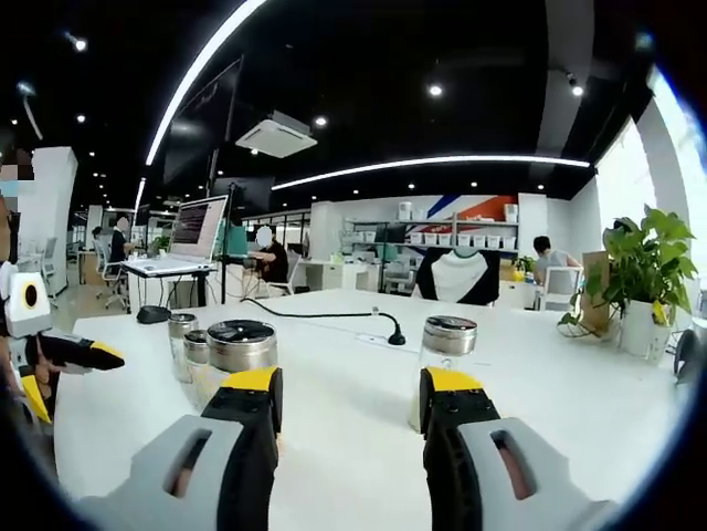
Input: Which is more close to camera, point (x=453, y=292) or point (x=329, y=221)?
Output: Point (x=453, y=292)
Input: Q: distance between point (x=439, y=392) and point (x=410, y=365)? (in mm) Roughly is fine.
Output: About 316 millimetres
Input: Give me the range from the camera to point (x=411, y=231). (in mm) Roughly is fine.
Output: About 5277 millimetres
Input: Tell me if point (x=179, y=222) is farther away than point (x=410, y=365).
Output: Yes
